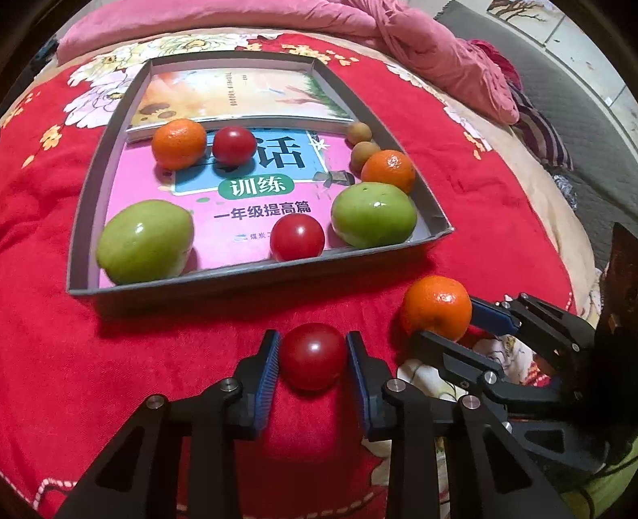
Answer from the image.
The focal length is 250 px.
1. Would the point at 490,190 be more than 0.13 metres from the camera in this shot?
Yes
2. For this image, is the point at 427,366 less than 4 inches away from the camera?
No
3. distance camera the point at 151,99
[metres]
Roughly 0.163 metres from the viewpoint.
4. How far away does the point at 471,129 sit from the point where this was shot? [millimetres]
Looks like 346 millimetres.
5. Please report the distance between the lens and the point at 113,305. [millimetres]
That's 85 millimetres.
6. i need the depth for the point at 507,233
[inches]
Roughly 9.3 inches.
